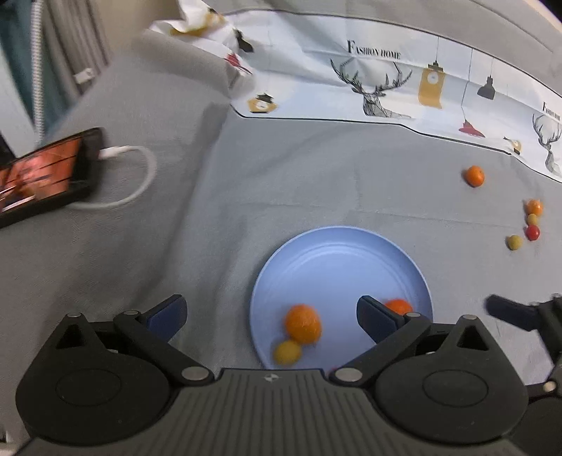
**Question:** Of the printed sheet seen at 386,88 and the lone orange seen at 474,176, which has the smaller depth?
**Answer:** the lone orange

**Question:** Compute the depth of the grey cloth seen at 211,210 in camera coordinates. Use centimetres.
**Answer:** 32.7 cm

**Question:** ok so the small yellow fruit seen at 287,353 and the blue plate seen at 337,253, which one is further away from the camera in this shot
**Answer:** the blue plate

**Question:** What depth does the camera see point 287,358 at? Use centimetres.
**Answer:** 21.7 cm

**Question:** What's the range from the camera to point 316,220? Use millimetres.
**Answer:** 322 mm

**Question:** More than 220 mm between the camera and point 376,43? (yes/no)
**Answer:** yes

